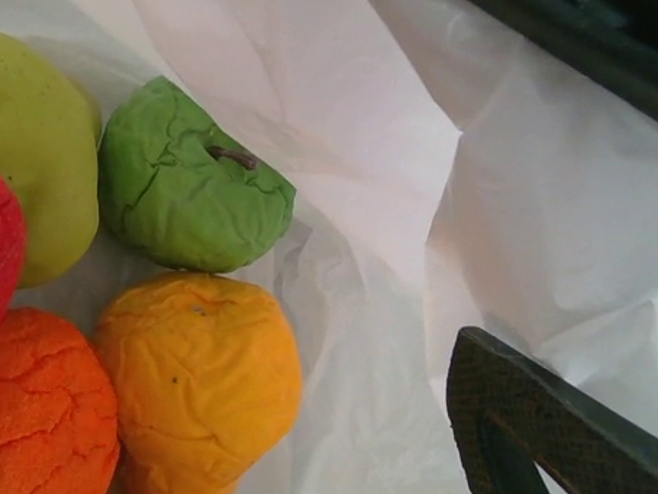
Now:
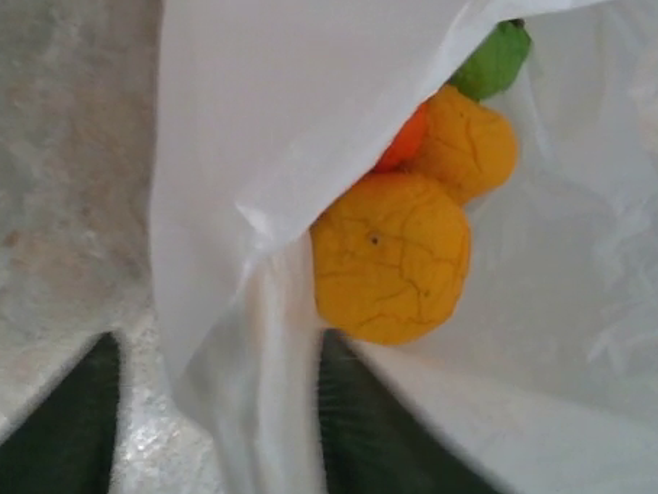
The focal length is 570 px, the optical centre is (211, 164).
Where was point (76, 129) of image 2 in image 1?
out of view
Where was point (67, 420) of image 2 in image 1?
on the gripper
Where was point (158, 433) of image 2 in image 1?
out of view
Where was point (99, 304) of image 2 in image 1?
out of view
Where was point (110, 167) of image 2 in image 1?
out of view
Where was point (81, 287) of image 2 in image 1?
out of view
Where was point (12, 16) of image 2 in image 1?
out of view
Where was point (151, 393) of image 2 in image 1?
out of view
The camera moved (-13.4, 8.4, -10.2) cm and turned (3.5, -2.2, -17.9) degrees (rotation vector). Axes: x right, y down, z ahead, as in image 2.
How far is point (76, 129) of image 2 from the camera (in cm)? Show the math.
Match in image 1: out of view, so can't triangulate
Depth by eye ≈ 19.1 cm
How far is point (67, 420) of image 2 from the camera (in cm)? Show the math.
Match in image 1: it moves with the camera, so can't triangulate
Depth by eye ≈ 6.6 cm
